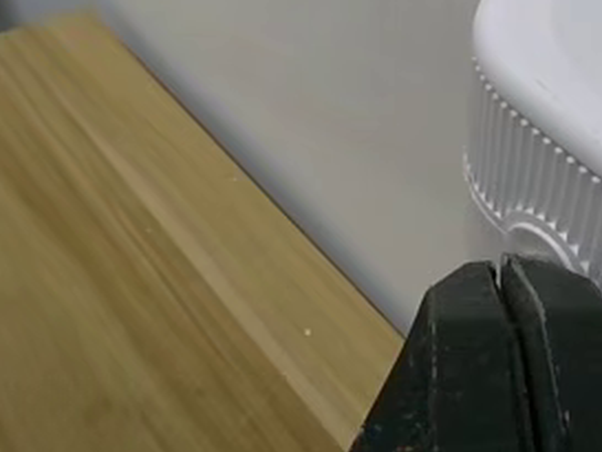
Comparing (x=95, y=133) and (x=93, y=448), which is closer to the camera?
(x=93, y=448)

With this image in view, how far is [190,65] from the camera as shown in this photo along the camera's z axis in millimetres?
540

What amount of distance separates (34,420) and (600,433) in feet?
1.217

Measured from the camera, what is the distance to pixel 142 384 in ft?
1.336

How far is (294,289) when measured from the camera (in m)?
0.436

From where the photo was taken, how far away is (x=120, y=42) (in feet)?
2.046

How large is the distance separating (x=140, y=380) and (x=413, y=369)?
0.347 m

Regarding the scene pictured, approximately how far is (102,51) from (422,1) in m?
0.389

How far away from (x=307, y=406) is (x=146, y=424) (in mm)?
70

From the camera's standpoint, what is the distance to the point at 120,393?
0.405m

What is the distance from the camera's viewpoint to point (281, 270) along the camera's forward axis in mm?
447

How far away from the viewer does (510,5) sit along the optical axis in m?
0.097

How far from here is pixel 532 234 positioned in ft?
0.310

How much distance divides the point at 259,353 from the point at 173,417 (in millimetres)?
47

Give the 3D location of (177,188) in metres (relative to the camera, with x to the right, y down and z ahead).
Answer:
(-0.067, -0.021, 0.502)

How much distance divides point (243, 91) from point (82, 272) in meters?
0.127

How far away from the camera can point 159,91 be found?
573mm

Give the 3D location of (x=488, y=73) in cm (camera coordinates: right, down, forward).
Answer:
(2.1, -1.7, 9.4)

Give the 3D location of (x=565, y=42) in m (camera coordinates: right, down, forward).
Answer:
(0.029, -0.020, 0.090)
